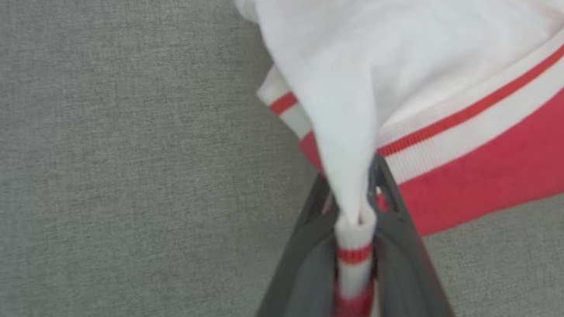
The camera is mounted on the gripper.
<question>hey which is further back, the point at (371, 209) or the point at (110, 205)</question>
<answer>point at (110, 205)</answer>
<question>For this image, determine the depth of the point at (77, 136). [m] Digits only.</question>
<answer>0.171</answer>
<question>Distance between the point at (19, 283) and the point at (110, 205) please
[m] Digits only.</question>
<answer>0.043</answer>
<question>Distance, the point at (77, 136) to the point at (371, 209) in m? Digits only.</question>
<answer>0.140</answer>
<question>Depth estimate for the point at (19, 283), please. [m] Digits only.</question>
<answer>0.162</answer>
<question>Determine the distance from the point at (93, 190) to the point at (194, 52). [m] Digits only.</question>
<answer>0.073</answer>
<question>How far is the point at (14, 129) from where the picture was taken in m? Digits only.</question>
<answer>0.171</answer>
